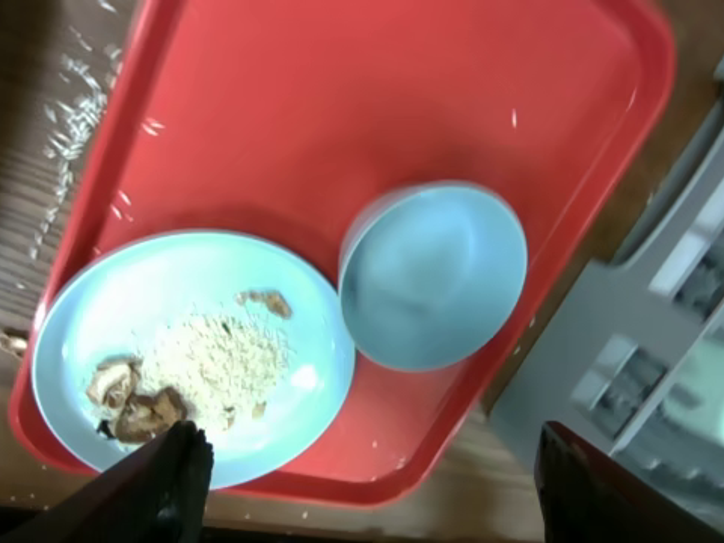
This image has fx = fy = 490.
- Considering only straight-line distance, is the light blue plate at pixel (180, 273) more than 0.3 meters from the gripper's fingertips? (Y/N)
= N
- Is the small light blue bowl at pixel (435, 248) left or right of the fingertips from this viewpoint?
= right
